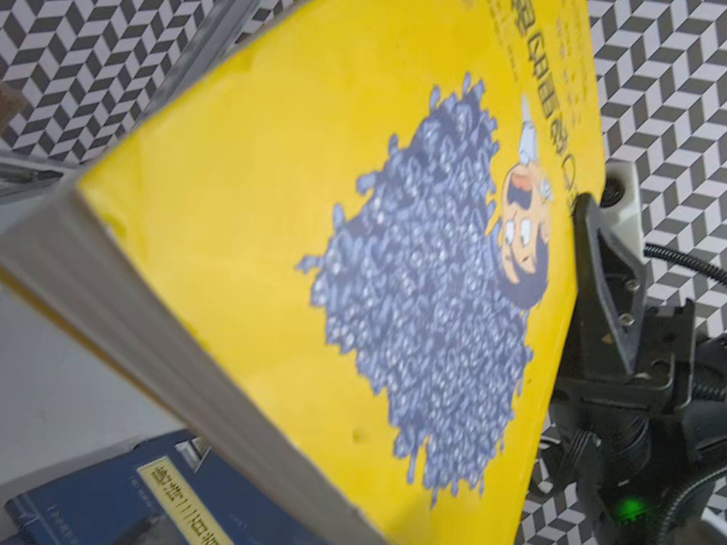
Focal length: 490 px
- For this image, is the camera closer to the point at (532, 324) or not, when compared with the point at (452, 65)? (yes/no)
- no
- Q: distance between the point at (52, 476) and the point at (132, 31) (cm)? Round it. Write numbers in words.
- fifty-one centimetres
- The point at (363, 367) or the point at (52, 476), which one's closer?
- the point at (363, 367)
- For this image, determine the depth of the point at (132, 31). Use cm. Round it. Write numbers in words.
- sixty-five centimetres
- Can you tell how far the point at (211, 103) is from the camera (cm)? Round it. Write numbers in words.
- six centimetres
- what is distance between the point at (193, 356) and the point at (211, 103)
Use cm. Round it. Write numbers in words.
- three centimetres
